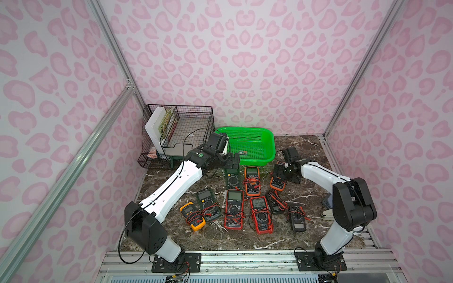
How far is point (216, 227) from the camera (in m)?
0.849
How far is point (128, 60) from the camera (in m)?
0.879
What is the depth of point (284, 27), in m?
0.789
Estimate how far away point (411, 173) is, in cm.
69.6
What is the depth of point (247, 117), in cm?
115.9
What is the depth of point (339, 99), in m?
1.055
